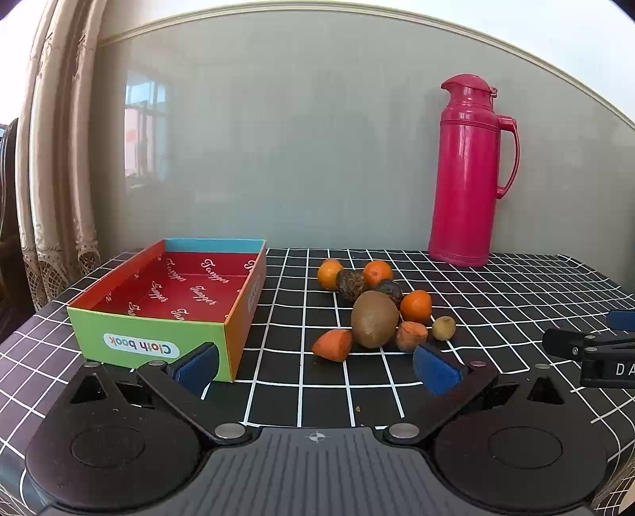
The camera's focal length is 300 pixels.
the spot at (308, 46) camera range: 482 mm
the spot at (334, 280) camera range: 396 mm
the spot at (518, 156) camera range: 449 mm
